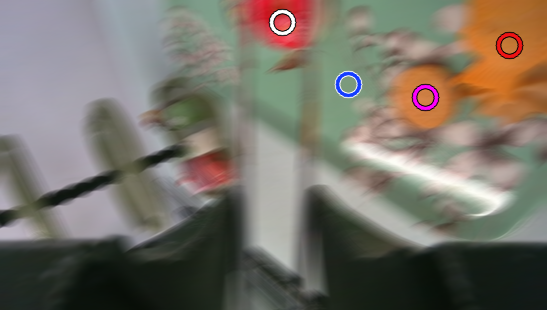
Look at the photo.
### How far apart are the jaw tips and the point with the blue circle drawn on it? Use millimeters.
130 mm

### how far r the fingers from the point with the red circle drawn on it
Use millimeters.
134 mm

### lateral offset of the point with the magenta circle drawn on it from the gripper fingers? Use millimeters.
right: 102 mm

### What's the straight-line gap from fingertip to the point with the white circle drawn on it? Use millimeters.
135 mm

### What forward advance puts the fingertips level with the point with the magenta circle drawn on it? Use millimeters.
67 mm

